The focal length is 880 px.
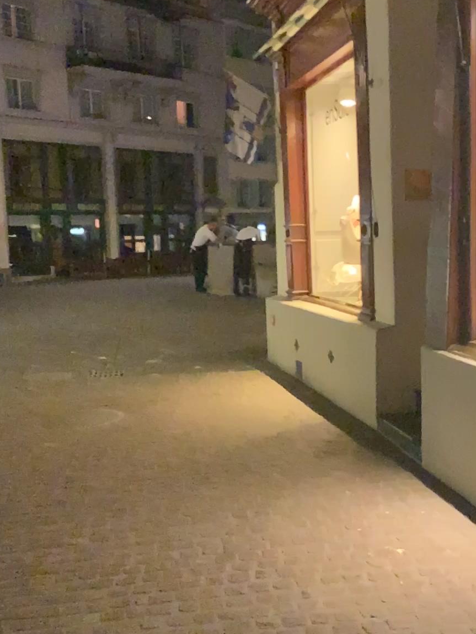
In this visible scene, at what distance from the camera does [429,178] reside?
4956 mm

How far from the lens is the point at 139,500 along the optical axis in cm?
479

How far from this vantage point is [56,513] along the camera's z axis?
4685 millimetres

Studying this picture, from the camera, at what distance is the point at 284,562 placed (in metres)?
3.78

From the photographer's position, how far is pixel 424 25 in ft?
16.2

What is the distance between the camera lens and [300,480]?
4.95 m

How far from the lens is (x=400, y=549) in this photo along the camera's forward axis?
3.81 metres
